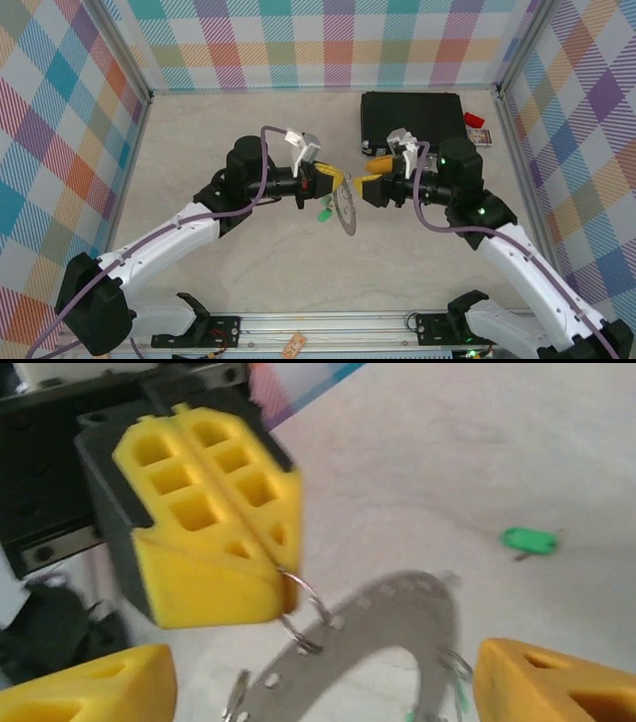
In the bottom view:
(1) gripper pushed 20 cm where it points... still short of the green key at pixel (531, 543)?
a: Yes
b: No
Solution: a
(2) Is the green key at pixel (531, 543) further left than the gripper is?
a: Yes
b: No
Solution: b
